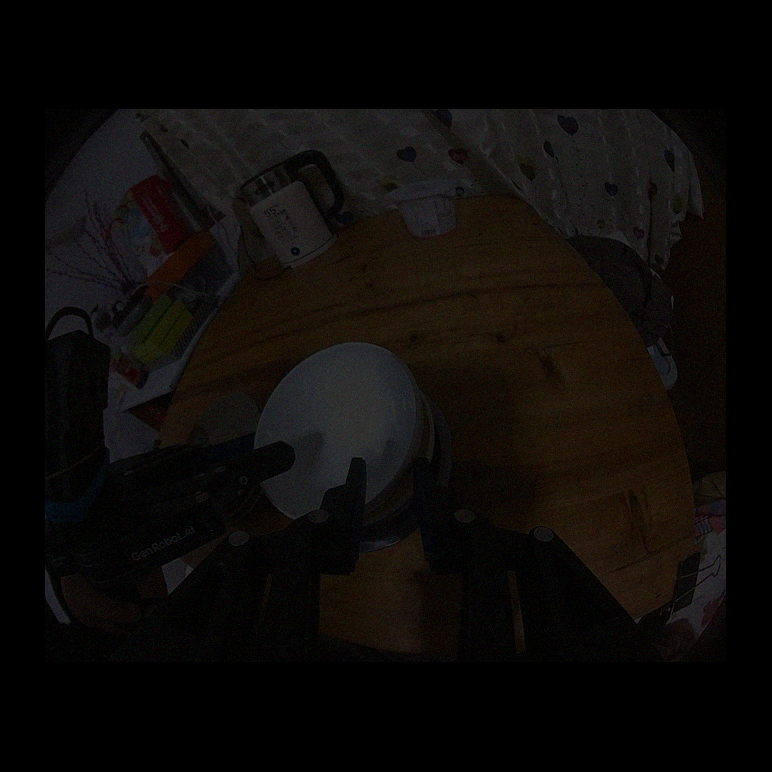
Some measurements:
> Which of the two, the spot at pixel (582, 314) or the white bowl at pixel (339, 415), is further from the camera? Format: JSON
{"estimate": "spot at pixel (582, 314)"}
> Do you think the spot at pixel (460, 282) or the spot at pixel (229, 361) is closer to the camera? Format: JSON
{"estimate": "spot at pixel (460, 282)"}
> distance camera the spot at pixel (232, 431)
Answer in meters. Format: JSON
{"estimate_m": 0.263}
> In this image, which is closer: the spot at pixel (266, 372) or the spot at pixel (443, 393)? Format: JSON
{"estimate": "spot at pixel (443, 393)"}
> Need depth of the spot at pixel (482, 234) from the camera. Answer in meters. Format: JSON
{"estimate_m": 0.351}
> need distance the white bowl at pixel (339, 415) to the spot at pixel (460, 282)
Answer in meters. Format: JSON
{"estimate_m": 0.233}
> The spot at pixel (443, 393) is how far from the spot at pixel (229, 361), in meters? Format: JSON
{"estimate_m": 0.363}
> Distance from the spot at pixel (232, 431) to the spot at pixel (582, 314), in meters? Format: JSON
{"estimate_m": 0.414}
